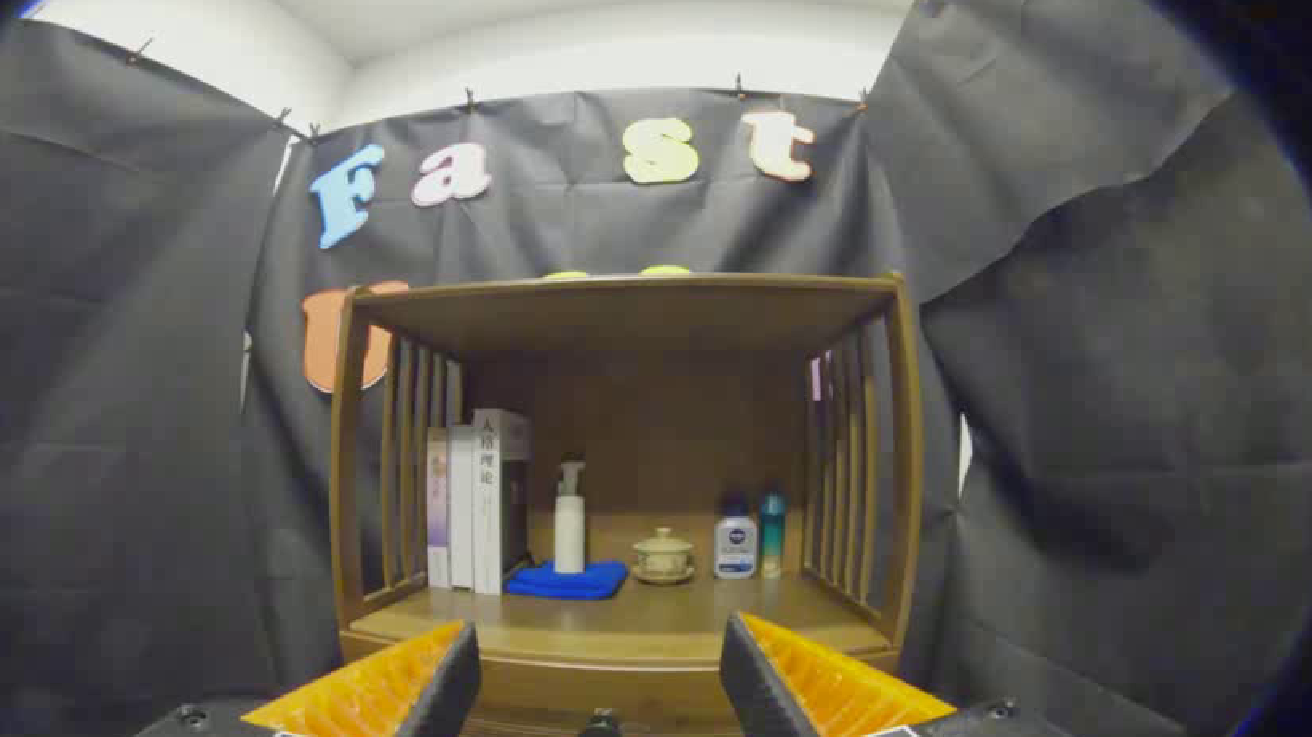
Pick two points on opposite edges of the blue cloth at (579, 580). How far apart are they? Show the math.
Actual size ≈ 16.4 cm
Endpoints: (508, 580), (624, 580)
Size in the image = 624 - 508 = 116 px
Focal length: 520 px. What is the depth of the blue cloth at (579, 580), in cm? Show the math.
Distance = focal length × actual size / size in the image = 520 × 16.4 / 116 = 73.5 cm
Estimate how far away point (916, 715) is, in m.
0.07
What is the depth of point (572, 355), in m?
0.90
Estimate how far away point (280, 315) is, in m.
1.22
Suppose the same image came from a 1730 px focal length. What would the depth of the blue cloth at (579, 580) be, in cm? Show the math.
Distance = focal length × actual size / size in the image = 1730 × 16.4 / 116 = 244.6 cm
